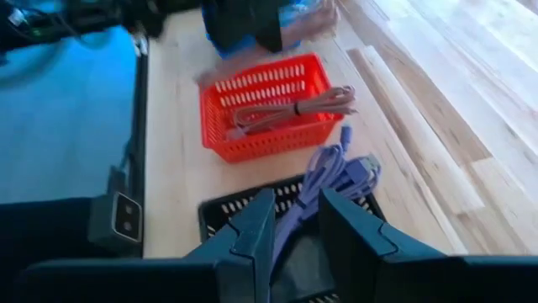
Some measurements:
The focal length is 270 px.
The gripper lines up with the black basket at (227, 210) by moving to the left.
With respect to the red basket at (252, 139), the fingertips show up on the right side of the frame.
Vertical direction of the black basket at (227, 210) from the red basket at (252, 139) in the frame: down
